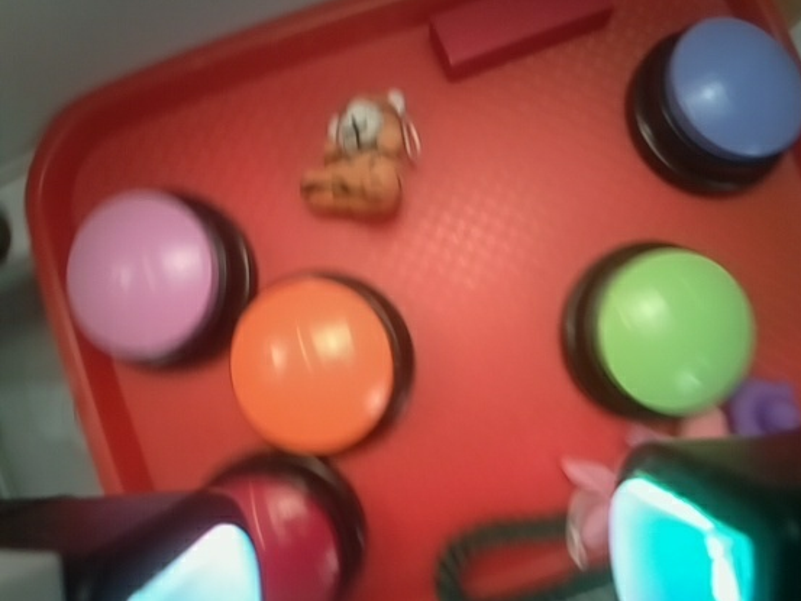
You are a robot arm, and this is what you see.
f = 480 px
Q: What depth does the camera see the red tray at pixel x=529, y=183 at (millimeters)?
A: about 238 mm
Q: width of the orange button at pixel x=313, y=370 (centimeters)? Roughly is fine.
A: about 7 cm
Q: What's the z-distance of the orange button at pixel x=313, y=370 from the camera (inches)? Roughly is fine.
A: about 8 in
